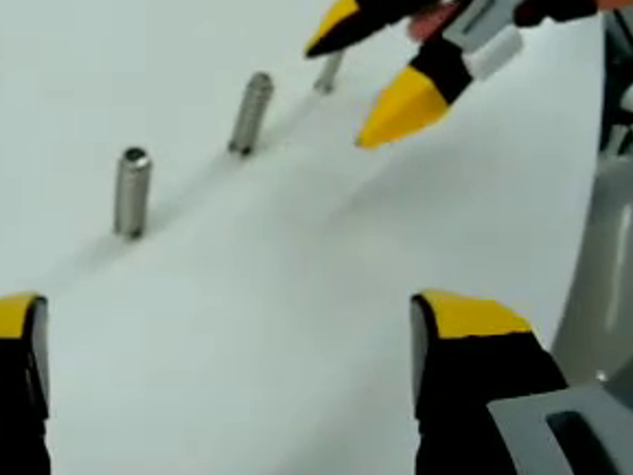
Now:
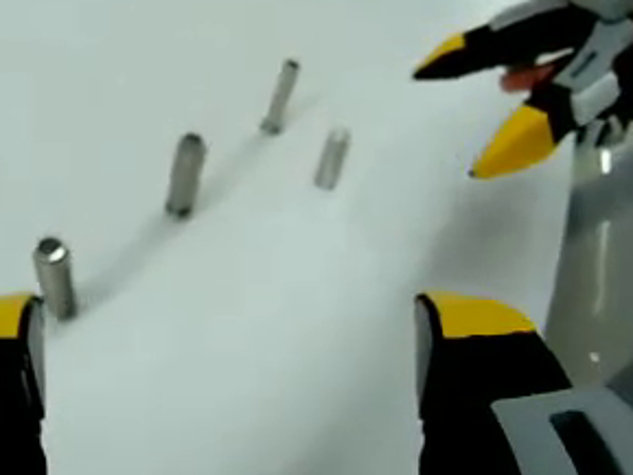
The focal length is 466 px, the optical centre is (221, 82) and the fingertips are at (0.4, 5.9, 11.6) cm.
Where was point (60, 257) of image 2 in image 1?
[143, 165]
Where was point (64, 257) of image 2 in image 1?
[146, 166]
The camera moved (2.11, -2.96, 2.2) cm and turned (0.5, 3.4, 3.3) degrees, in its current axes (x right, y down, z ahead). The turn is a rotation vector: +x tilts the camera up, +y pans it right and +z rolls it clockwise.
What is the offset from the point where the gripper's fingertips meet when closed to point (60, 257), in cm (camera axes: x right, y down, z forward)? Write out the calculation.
In image 1: (143, 165)
Lens distortion: too large to triangulate
Depth: about 16.7 cm
Right of the camera: about -6.4 cm
Down from the camera: about 6.9 cm
From the fingertips = (right, down, depth) - fingertips = (-6.4, 6.9, 16.7) - (0.4, 5.9, 11.6) = (-6.8, 1.0, 5.1) cm
Would closing now pinch that exact spot? no
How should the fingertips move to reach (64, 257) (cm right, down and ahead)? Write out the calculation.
In image 1: (146, 166)
Lens distortion: too large to triangulate
Depth: about 16.9 cm
Right of the camera: about -6.3 cm
Down from the camera: about 7.0 cm
From the fingertips = (right, down, depth) - fingertips = (-6.3, 7.0, 16.9) - (0.4, 5.9, 11.6) = (-6.7, 1.1, 5.3) cm
Would closing now pinch that exact spot? no
